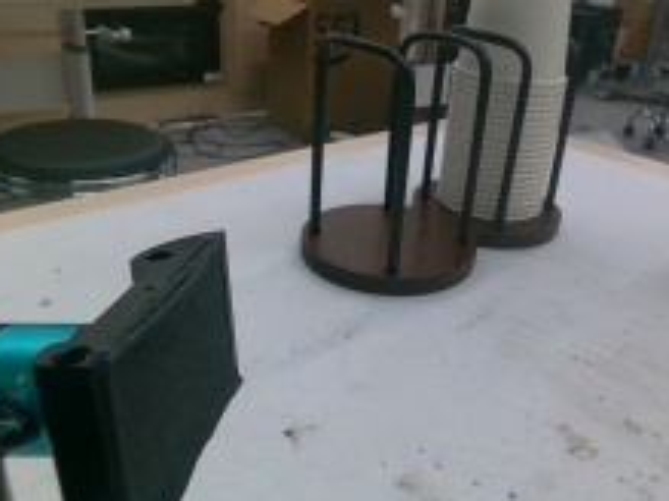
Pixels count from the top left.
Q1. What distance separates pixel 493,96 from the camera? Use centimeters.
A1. 40.7 cm

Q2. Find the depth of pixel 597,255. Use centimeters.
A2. 43.0 cm

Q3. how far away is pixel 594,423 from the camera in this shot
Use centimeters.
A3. 27.4 cm

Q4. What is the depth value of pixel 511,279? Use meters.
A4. 0.393 m

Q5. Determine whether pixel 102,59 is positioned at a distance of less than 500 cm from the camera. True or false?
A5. true

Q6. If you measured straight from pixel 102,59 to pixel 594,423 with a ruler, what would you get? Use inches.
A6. 112.3 in

